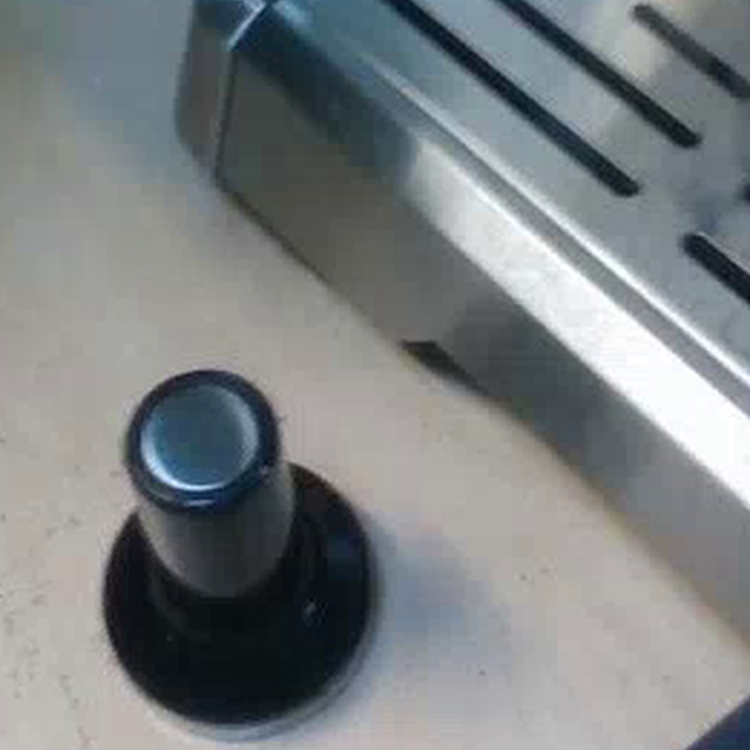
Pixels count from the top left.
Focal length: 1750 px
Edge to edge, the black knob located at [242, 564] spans 4.7 cm.
